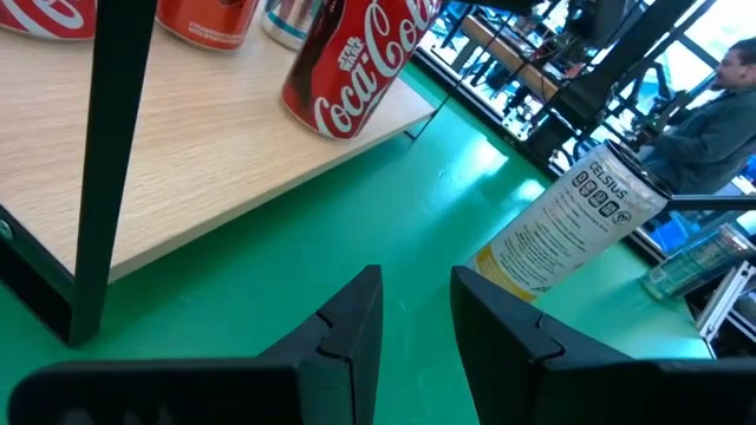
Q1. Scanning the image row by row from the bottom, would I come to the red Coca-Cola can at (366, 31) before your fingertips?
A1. no

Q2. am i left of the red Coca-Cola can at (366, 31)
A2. no

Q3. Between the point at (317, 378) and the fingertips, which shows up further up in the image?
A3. the fingertips

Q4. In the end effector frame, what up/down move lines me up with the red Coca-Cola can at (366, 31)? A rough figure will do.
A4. up by 3 inches

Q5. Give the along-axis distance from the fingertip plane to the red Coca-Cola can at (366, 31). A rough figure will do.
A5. 6 inches

